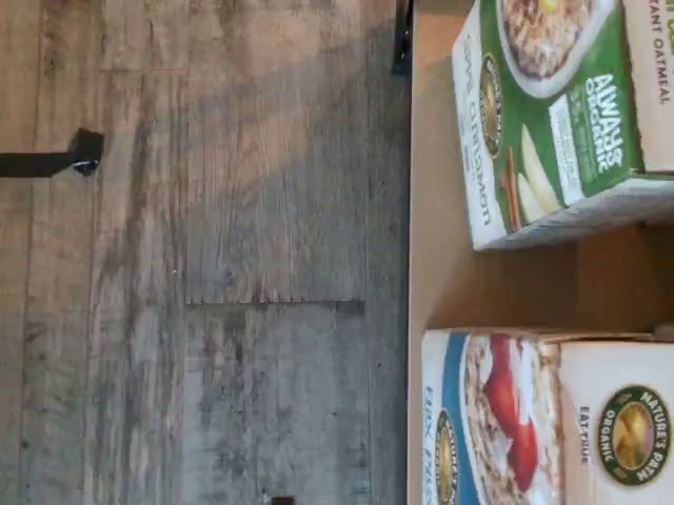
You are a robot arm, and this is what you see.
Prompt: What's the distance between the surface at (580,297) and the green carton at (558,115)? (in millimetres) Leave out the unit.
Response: 183

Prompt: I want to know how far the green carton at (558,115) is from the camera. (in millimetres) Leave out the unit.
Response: 229

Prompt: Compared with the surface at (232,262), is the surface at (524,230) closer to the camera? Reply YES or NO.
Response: YES

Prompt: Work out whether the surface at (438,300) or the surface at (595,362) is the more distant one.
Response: surface at (438,300)

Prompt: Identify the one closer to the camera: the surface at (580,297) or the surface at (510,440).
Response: surface at (510,440)

